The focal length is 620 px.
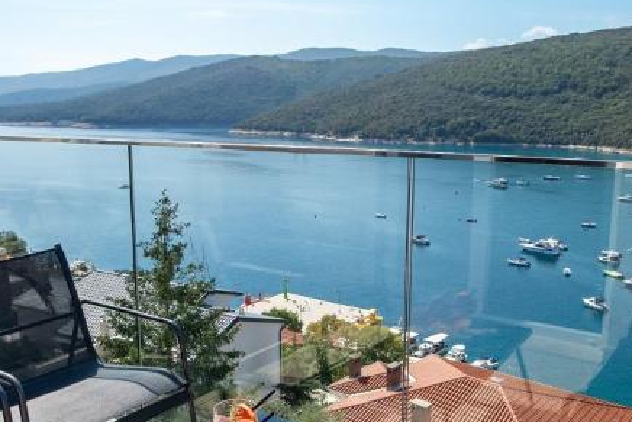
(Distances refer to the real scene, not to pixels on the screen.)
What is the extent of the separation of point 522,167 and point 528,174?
0.03 metres

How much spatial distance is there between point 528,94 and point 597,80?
1.86 metres

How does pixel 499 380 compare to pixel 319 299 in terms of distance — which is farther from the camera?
pixel 319 299

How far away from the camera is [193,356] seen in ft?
9.82

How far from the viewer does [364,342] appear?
2.53 meters

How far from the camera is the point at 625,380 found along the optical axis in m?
1.90

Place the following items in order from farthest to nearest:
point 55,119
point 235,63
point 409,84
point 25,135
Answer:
point 235,63 > point 55,119 > point 409,84 > point 25,135

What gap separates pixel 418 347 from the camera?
7.77 ft

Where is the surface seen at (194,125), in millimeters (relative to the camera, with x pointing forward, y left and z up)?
(19040, 3630, 2580)

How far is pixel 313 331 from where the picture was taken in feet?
9.24

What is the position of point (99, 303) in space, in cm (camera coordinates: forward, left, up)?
(269, 92, -40)

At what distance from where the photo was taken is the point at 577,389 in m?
1.96

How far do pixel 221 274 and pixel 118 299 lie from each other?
21.1 inches

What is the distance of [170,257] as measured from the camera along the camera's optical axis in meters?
3.35

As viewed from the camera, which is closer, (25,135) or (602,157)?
(602,157)

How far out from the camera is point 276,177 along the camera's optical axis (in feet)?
9.71

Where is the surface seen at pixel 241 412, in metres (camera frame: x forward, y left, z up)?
(1.60, 0.19, -0.52)

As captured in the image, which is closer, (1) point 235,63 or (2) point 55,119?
(2) point 55,119

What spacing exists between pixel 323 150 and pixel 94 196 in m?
1.49

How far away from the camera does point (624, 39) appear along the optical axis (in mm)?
22388

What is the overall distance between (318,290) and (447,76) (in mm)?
18423

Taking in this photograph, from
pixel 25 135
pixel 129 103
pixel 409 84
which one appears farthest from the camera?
pixel 129 103

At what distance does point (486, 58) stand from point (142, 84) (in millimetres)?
18771
